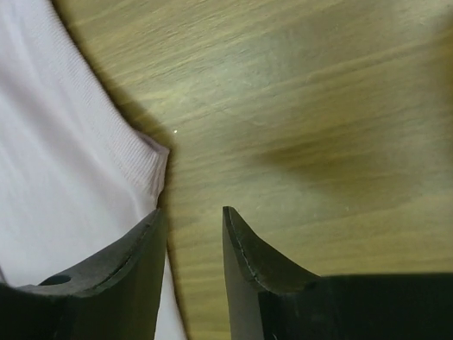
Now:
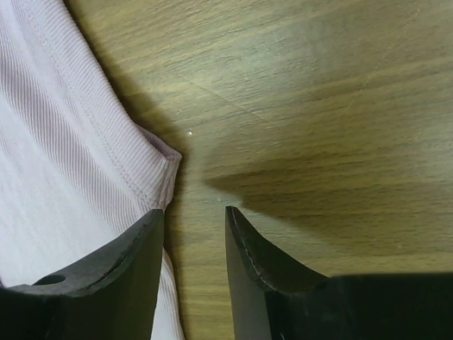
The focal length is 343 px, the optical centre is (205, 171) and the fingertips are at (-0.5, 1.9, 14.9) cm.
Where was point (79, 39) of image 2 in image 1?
[80, 59]
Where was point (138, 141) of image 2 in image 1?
[132, 140]
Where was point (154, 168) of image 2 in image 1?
[147, 161]
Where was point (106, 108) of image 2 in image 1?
[105, 116]
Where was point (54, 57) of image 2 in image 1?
[59, 76]
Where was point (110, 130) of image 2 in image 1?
[109, 134]
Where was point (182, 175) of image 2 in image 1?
[170, 168]
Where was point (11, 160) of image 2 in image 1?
[19, 169]
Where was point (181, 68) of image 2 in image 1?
[165, 79]
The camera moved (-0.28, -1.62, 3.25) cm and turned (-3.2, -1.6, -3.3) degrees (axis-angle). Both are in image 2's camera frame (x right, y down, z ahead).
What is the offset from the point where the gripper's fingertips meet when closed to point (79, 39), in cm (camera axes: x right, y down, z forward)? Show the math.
In image 1: (80, 59)
Lens distortion: small
Without the rotation = (80, 59) rotated by (3.2, 1.6, 3.3) degrees = (96, 32)
Parallax in x = 96 - 79 = 17 px
Pixels from centre = 96 - 205 = -109 px
Depth = (focal length * move right - pixels from centre * move ahead) / parallax = (343 * (-0.28) - (-109) * 3.25) / 17 = (-96.04 - (-354.25)) / 17 = 258.21 / 17 = 15.2 cm
Right of the camera = (x - centre x) * depth / focal length = (79 - 205) * 15.2 / 343 = -5.6 cm
Down from the camera = (y - centre y) * depth / focal length = (39 - 171) * 15.2 / 343 = -5.8 cm
Offset = (right, down, depth) - fingertips = (-5.6, -5.8, 15.2) - (-0.5, 1.9, 14.9) = (-5.1, -7.7, 0.3) cm
Between the fingers? no
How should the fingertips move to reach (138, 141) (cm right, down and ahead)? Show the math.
In image 1: (132, 140)
Lens distortion: small
Without the rotation = (132, 140) rotated by (3.2, 1.6, 3.3) degrees = (144, 117)
Parallax in y = 117 - 141 = -24 px
Pixels from centre = 117 - 171 = -54 px
Depth = (focal length * move down - pixels from centre * move ahead) / parallax = (343 * (-1.62) - (-54) * 3.25) / (-24) = (-555.66 - (-175.5)) / (-24) = -380.16 / (-24) = 15.8 cm
Right of the camera = (x - centre x) * depth / focal length = (138 - 205) * 15.8 / 343 = -3.1 cm
Down from the camera = (y - centre y) * depth / focal length = (141 - 171) * 15.8 / 343 = -1.4 cm
Offset = (right, down, depth) - fingertips = (-3.1, -1.4, 15.8) - (-0.5, 1.9, 14.9) = (-2.6, -3.3, 0.9) cm
Between the fingers? no
